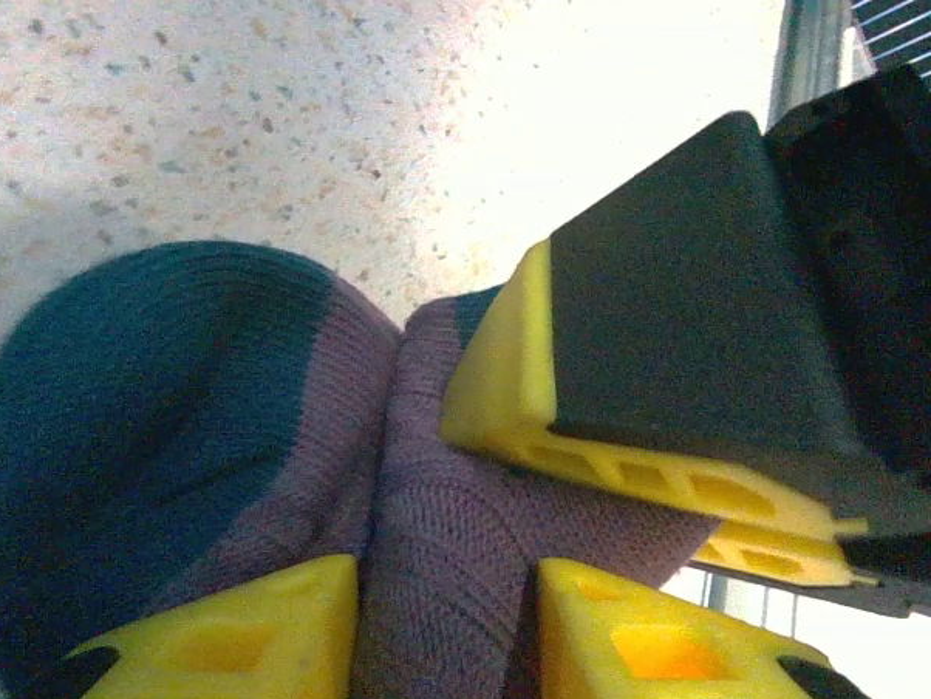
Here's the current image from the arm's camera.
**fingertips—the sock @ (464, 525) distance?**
Roughly 1.1 centimeters.

